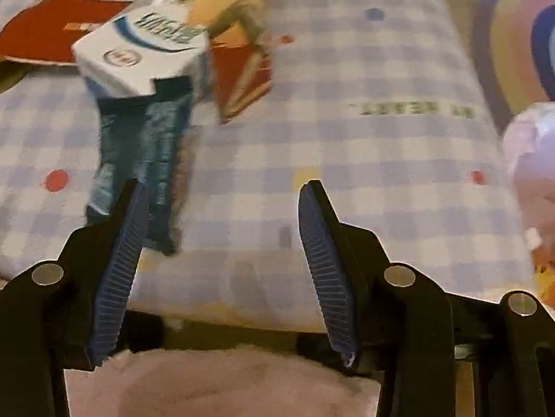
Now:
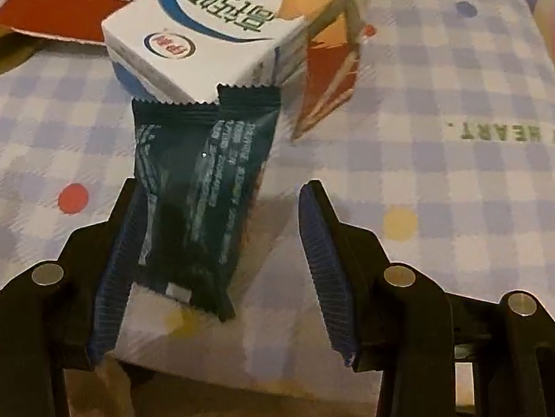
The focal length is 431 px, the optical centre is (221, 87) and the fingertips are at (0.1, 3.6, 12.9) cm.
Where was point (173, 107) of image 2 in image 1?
[124, 100]
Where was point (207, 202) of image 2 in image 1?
[149, 161]
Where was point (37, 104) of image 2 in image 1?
[26, 114]
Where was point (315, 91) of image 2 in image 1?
[225, 82]
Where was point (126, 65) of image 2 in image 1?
[93, 76]
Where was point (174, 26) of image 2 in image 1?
[126, 44]
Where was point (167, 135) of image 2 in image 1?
[120, 120]
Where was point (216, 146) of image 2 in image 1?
[151, 120]
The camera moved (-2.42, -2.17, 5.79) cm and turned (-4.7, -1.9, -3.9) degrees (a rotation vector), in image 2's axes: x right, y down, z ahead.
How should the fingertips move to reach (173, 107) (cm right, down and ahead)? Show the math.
Same point in image 1: (124, 100)
Lens distortion: small
Corrected for the turn = (124, 100) rotated by (4.7, 1.9, 3.9) degrees = (139, 59)
Disparity in y = 59 - 107 = -48 px
Pixels from centre = 59 - 87 = -28 px
Depth = (focal length × move down - pixels from centre × move ahead) / disparity = (431 × (-2.17) - (-28) × 5.79) / (-48) = (-935.27 - (-162.12)) / (-48) = -773.15 / (-48) = 16.1 cm
Right of the camera = (x - centre x) × depth / focal length = (173 - 221) × 16.1 / 431 = -1.8 cm
Down from the camera = (y - centre y) × depth / focal length = (107 - 87) × 16.1 / 431 = 0.7 cm
From the fingertips = (right, down, depth) - fingertips = (-1.8, 0.7, 16.1) - (0.1, 3.6, 12.9) = (-1.9, -2.9, 3.2) cm
Between the fingers? no
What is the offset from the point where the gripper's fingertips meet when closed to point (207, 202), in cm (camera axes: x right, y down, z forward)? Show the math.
Same point in image 1: (149, 161)
Lens distortion: small
Corrected for the turn = (149, 161) rotated by (4.7, 1.9, 3.9) degrees = (161, 120)
Disparity in y = 120 - 202 = -82 px
Pixels from centre = 120 - 87 = 33 px
Depth = (focal length × move down - pixels from centre × move ahead) / disparity = (431 × (-2.17) - 33 × 5.79) / (-82) = (-935.27 - 191.07) / (-82) = -1126.34 / (-82) = 13.7 cm
Right of the camera = (x - centre x) × depth / focal length = (207 - 221) × 13.7 / 431 = -0.4 cm
Down from the camera = (y - centre y) × depth / focal length = (202 - 87) × 13.7 / 431 = 3.7 cm
From the fingertips = (right, down, depth) - fingertips = (-0.4, 3.7, 13.7) - (0.1, 3.6, 12.9) = (-0.5, 0.1, 0.8) cm
Between the fingers? maybe
